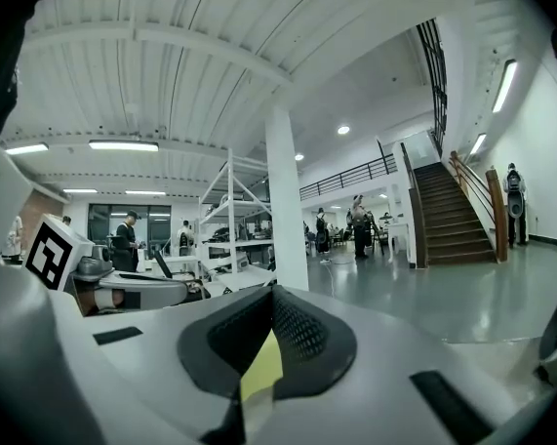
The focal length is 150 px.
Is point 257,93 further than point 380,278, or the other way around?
point 380,278

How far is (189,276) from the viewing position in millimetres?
1789

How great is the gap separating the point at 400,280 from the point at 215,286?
118.42 inches

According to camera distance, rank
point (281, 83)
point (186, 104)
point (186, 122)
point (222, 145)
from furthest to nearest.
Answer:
point (222, 145) → point (186, 122) → point (186, 104) → point (281, 83)

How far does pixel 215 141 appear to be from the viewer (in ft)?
8.104

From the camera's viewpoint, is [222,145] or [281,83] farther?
[222,145]

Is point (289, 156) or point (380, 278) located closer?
point (289, 156)

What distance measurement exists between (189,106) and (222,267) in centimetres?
228.3

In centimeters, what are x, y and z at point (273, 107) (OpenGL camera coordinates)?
(-5.1, 141.9, -154.3)

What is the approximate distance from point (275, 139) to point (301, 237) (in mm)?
1127

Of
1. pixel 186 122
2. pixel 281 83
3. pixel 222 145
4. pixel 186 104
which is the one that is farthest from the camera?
pixel 222 145

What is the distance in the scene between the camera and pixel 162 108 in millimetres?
1416

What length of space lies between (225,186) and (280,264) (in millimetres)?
1421

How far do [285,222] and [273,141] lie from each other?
935mm

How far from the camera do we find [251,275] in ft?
5.595

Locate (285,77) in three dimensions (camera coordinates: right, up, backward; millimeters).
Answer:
(89, 1562, -1196)

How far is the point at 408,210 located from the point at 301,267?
6.920 feet

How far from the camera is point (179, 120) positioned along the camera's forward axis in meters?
1.730

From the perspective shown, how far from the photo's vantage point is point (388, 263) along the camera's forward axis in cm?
244.7

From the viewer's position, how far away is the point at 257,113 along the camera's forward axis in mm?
1925

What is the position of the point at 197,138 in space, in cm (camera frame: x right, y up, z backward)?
(-147.5, 153.4, -224.9)

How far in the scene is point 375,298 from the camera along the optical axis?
1363mm

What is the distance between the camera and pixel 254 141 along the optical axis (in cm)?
233.2
